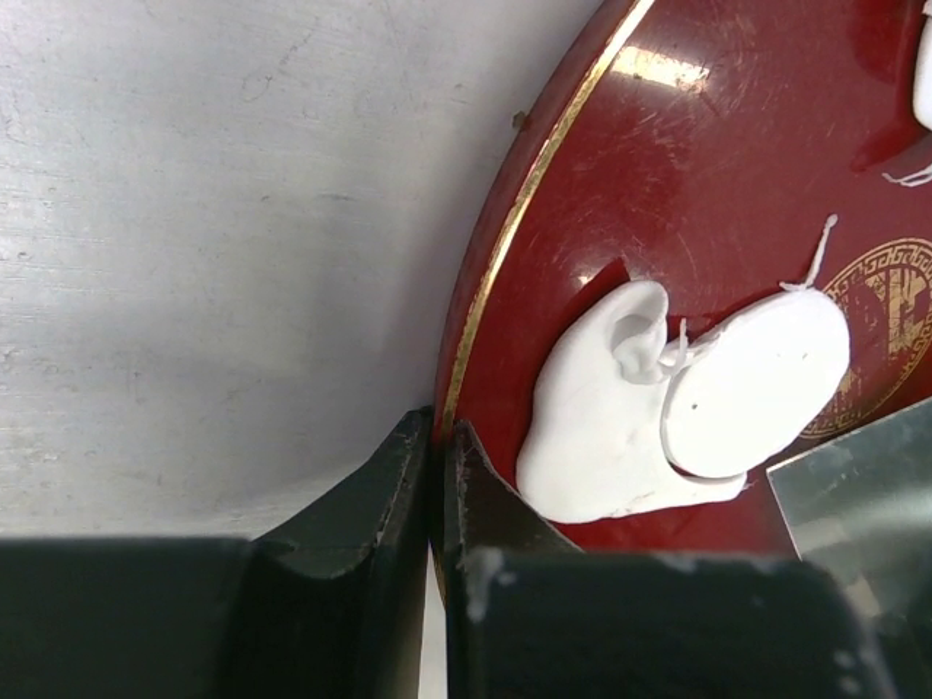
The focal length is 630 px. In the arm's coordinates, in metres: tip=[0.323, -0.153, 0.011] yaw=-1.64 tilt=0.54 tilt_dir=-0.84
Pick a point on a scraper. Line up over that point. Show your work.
Scraper: pixel (894, 501)
Going straight down, the gripper lands at: (437, 425)
Error right in the picture ~ 0.157 m
Error up in the picture ~ -0.058 m
Picture right, in the arm's axes = (cos(yaw), sin(yaw)) = (cos(-1.64), sin(-1.64)) = (-0.069, -0.998)
Picture up, in the arm's axes = (-sin(yaw), cos(yaw)) = (0.998, -0.069)
Move = error right * picture right + error up * picture up = 0.157 * (-0.069, -0.998) + (-0.058) * (0.998, -0.069) = (-0.069, -0.153) m
New position = tip + move = (0.323, -0.153) + (-0.069, -0.153) = (0.254, -0.306) m
Length of the move = sqrt((-0.069)**2 + (-0.153)**2) = 0.168 m
Lined up to begin with (within 0.02 m)? 0.168 >= 0.02, so no
